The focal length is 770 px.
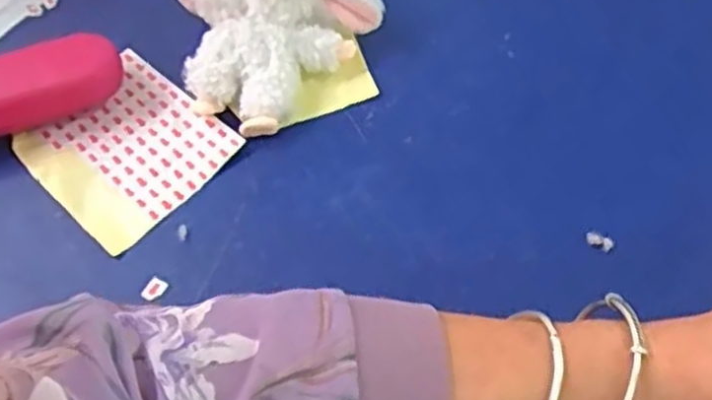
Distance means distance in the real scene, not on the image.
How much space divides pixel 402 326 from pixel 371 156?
14.7 centimetres

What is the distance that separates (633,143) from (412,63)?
0.472 feet

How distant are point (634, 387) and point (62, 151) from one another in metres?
0.350

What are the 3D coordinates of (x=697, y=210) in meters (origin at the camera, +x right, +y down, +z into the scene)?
(0.189, 0.006, 0.415)

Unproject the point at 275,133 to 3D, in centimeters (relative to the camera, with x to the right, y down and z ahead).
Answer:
(-4.8, -4.0, 46.5)

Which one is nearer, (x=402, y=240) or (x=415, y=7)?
(x=402, y=240)

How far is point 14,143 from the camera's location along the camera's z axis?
1.547 ft

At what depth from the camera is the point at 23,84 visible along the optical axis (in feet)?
1.500

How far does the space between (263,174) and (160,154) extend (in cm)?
6.5

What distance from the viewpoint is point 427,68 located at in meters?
0.479

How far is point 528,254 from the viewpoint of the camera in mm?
414

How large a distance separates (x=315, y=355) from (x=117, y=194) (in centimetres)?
19.6

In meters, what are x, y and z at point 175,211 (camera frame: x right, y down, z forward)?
(-0.102, 0.006, 0.442)

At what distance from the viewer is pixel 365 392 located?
31.1 centimetres

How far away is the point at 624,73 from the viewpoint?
0.469 metres

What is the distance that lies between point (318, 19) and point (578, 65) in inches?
6.49

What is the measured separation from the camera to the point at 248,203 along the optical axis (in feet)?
1.472

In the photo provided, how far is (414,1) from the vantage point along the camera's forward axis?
510 millimetres

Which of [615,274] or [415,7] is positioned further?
[415,7]

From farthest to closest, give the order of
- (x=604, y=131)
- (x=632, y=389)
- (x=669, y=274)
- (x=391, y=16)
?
1. (x=391, y=16)
2. (x=604, y=131)
3. (x=669, y=274)
4. (x=632, y=389)

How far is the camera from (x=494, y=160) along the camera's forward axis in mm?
447

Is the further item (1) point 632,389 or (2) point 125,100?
(2) point 125,100

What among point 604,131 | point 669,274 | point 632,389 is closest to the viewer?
point 632,389
